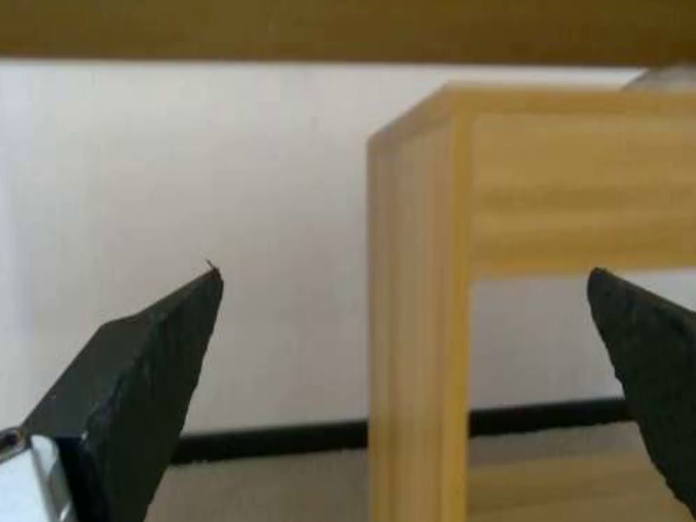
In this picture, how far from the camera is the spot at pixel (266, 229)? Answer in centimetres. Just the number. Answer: 85.6
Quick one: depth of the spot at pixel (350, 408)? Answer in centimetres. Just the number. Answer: 90.5
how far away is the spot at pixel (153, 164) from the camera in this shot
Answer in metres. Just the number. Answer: 0.829
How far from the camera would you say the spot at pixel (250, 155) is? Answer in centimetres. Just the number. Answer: 84.1
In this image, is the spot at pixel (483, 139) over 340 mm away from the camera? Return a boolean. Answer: False
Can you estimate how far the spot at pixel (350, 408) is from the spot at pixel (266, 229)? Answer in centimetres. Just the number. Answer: 31.3
